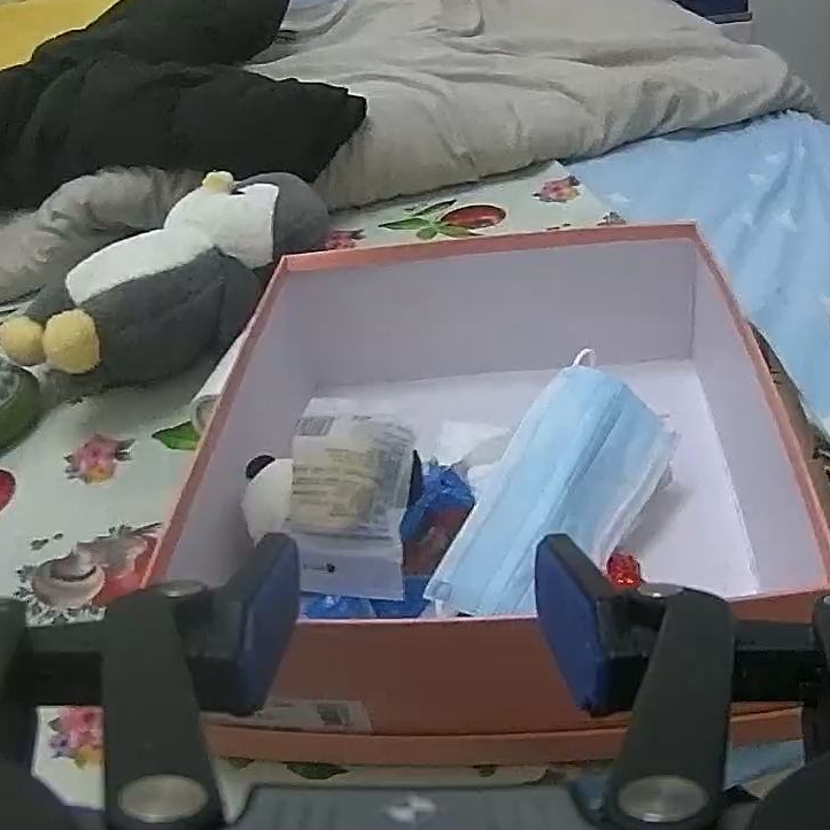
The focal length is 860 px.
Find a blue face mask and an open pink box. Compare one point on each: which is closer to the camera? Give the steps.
Blue face mask: pixel (569, 476), depth ≈ 45.8 cm
Open pink box: pixel (782, 433), depth ≈ 40.2 cm
Comparison: 40.2 < 45.8
Closer: open pink box
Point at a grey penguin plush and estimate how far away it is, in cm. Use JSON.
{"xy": [173, 288], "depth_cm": 66.8}
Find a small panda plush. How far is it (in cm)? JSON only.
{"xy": [265, 497], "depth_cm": 46.5}
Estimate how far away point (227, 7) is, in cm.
111.1
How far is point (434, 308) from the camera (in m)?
0.633
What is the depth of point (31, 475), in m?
0.634
